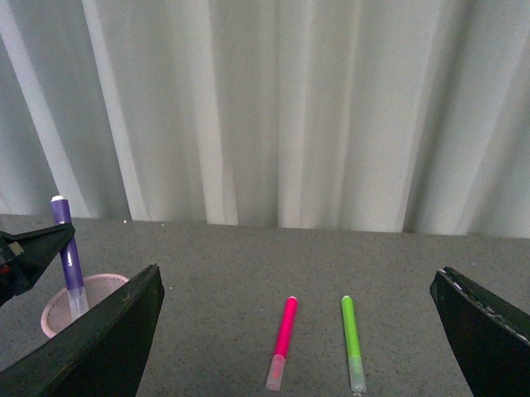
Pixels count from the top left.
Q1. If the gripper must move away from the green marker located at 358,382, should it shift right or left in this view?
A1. left

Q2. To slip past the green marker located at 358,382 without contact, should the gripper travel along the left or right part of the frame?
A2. left

